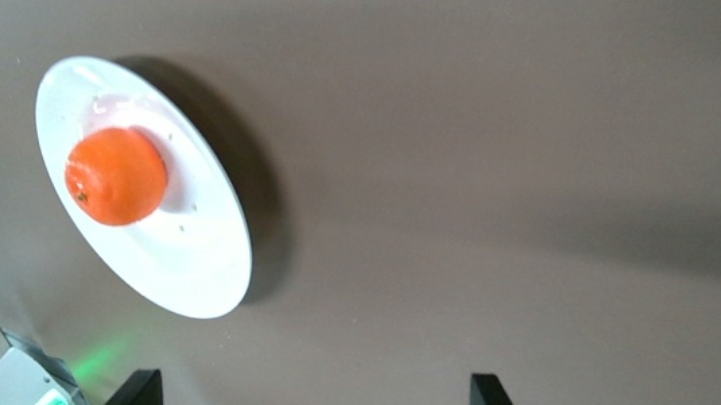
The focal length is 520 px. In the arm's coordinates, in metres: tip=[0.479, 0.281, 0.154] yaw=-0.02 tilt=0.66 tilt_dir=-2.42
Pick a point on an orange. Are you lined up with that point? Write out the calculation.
Orange: at (116, 178)
Going straight down, the gripper lands at: (472, 179)
Error right in the image ~ -0.239 m
Error up in the image ~ -0.042 m
Image right, in the arm's axes = (cos(yaw), sin(yaw)) = (cos(-0.02), sin(-0.02)) = (1.000, -0.020)
Image up, in the arm's axes = (-sin(yaw), cos(yaw)) = (0.020, 1.000)
Move = error right * image right + error up * image up = -0.239 * (1.000, -0.020) + (-0.042) * (0.020, 1.000) = (-0.240, -0.037) m
Goal = tip + move = (0.479, 0.281) + (-0.240, -0.037) = (0.239, 0.244) m
Length of the move = sqrt((-0.240)**2 + (-0.037)**2) = 0.243 m
Lined up (within 0.02 m)? 0.243 >= 0.02, so no
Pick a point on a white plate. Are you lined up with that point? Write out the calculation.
White plate: at (185, 257)
Going straight down, the gripper lands at: (472, 179)
Error right in the image ~ -0.233 m
Error up in the image ~ -0.135 m
Image right, in the arm's axes = (cos(yaw), sin(yaw)) = (cos(-0.02), sin(-0.02)) = (1.000, -0.020)
Image up, in the arm's axes = (-sin(yaw), cos(yaw)) = (0.020, 1.000)
Move = error right * image right + error up * image up = -0.233 * (1.000, -0.020) + (-0.135) * (0.020, 1.000) = (-0.236, -0.130) m
Goal = tip + move = (0.479, 0.281) + (-0.236, -0.130) = (0.243, 0.151) m
Length of the move = sqrt((-0.236)**2 + (-0.130)**2) = 0.269 m
Lined up (within 0.02 m)? 0.269 >= 0.02, so no
